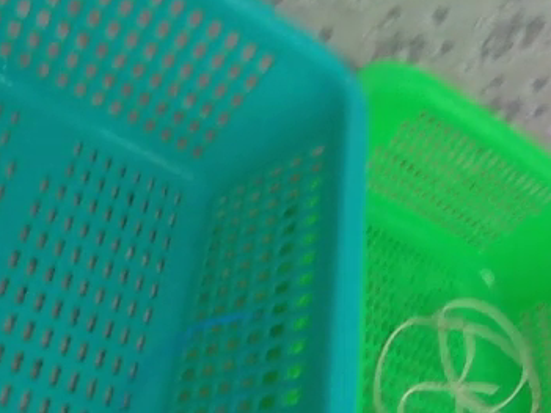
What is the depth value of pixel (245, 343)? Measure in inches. 10.8 inches.
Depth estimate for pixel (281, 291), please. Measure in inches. 10.9 inches.
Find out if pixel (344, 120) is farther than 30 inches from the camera No.
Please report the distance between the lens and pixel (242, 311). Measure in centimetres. 28.7 centimetres.
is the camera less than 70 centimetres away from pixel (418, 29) Yes.
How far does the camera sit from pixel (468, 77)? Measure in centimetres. 53.3 centimetres.
